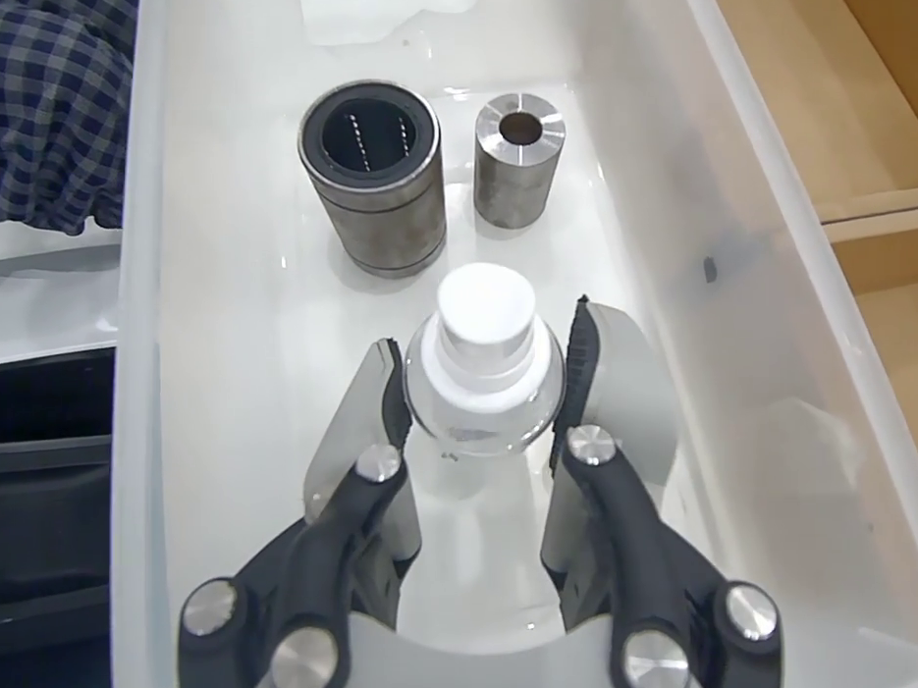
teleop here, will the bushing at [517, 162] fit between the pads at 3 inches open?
yes
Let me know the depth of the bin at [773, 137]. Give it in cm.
Close to 14.2 centimeters.
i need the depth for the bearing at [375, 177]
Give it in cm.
16.3 centimeters or so.
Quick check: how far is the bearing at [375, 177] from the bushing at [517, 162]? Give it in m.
approx 0.060 meters
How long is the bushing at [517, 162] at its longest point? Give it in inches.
Looks like 2.4 inches.
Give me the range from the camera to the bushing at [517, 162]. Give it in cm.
The depth is 19.1 centimeters.
